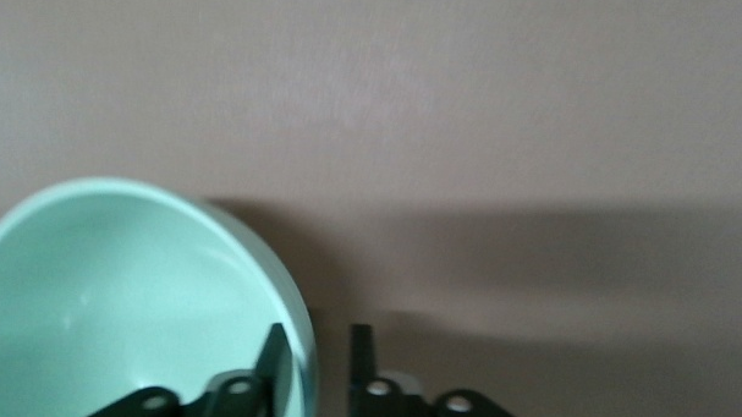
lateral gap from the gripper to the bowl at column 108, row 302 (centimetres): left by 9.8
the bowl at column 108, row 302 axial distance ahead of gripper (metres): 0.046
